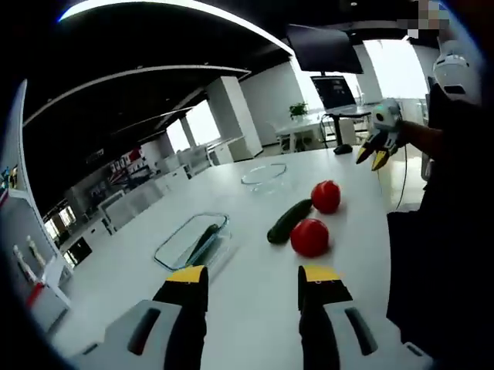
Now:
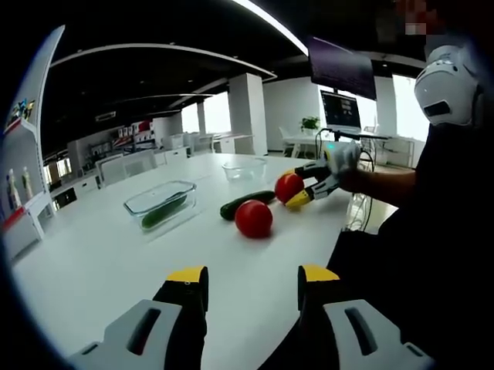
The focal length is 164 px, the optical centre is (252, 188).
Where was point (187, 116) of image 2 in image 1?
[173, 133]
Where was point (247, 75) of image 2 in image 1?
[222, 78]
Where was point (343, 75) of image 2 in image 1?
[327, 56]
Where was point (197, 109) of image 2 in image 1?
[182, 125]
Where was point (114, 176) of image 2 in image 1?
[121, 215]
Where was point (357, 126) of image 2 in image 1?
[353, 103]
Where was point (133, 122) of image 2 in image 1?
[122, 155]
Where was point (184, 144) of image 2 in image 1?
[180, 163]
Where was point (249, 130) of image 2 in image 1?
[239, 132]
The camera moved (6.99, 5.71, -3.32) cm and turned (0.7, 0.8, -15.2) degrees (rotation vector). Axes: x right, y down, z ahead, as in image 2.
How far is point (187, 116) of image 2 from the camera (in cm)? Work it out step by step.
Same point in image 1: (173, 133)
Lens distortion: too large to triangulate
Depth by eye ≈ 545.5 cm
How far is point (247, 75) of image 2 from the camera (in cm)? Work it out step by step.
Same point in image 1: (222, 78)
Lens distortion: too large to triangulate
Depth by eye ≈ 368.4 cm
